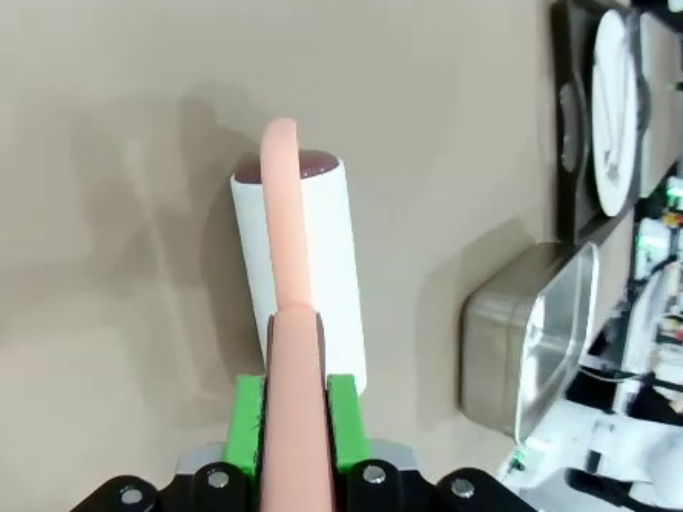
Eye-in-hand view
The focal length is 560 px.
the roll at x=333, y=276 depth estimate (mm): 196
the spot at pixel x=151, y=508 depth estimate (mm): 94
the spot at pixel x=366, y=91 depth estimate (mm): 282
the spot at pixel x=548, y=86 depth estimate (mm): 491
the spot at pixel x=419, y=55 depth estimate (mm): 316
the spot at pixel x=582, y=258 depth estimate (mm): 487
